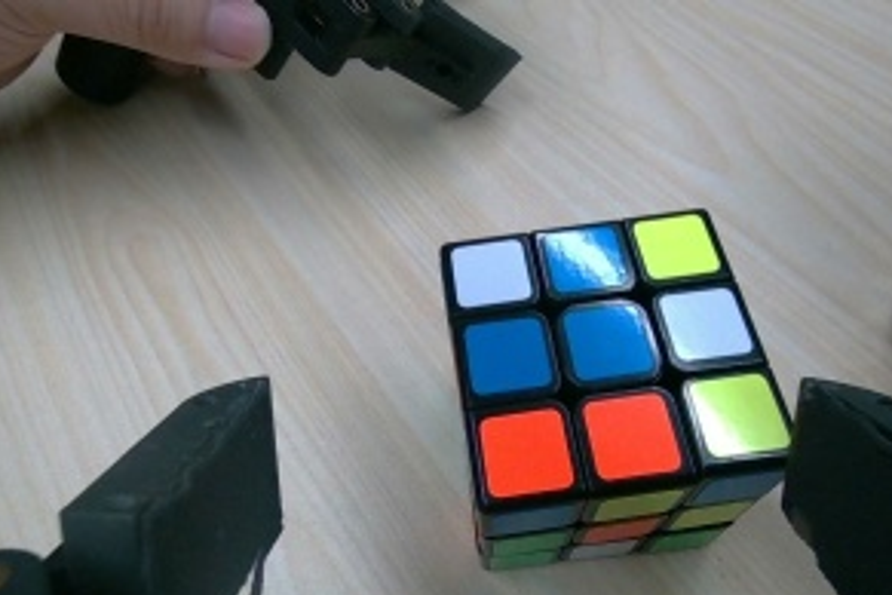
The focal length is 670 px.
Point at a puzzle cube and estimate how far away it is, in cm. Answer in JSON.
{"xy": [596, 381], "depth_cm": 11.9}
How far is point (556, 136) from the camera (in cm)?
22.6
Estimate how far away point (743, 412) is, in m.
0.115
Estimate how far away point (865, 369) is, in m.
0.181
